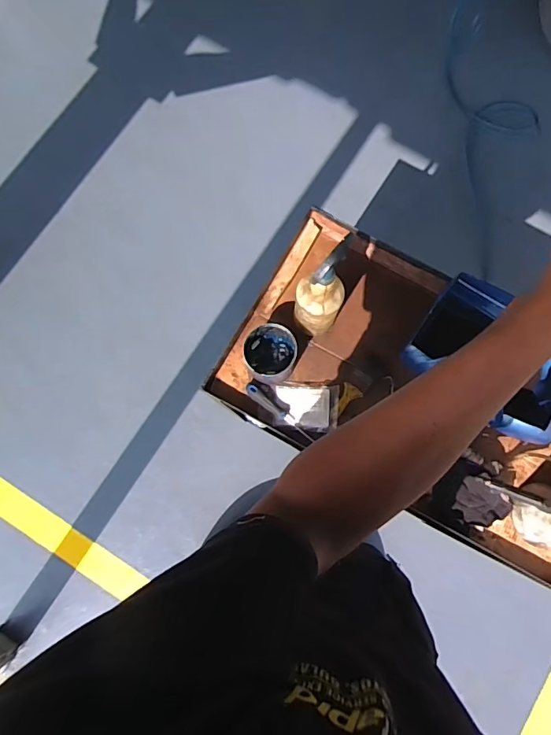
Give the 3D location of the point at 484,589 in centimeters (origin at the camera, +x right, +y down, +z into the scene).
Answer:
(71.4, 76.0, 156.8)

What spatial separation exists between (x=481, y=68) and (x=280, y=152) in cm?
90.5

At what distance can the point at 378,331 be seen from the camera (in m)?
0.966

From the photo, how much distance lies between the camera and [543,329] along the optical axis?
0.282 m

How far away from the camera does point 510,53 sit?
1924mm

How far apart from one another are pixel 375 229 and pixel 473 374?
1762mm

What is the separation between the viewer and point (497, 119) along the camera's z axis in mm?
1877

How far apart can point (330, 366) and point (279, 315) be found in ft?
0.496

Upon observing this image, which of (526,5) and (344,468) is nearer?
(344,468)

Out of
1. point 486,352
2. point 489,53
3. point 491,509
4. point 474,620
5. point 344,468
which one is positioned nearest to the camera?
point 486,352

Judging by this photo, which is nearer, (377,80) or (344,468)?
(344,468)

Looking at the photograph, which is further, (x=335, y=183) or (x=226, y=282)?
(x=226, y=282)

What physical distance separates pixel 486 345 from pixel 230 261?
189.7 centimetres

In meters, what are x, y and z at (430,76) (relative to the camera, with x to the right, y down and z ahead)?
(0.688, -1.288, 2.032)

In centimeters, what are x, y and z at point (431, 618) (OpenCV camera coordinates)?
(52.5, 84.3, 154.3)

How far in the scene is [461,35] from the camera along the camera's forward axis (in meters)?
1.853

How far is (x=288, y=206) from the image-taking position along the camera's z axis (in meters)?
2.169

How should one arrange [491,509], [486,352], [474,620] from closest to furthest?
[486,352]
[491,509]
[474,620]

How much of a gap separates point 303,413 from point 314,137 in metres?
1.704

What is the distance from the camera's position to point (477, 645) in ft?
5.050

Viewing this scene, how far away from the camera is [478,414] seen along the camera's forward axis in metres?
0.317

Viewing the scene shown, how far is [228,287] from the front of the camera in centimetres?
213.2

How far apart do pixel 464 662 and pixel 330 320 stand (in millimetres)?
1364
